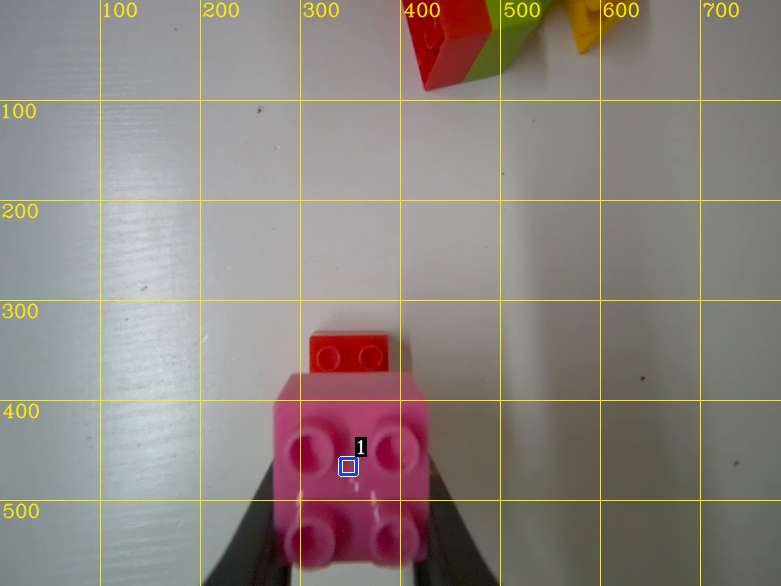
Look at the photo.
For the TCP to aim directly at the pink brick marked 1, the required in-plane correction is 0.0 centimetres to the right and 2.1 centimetres up.
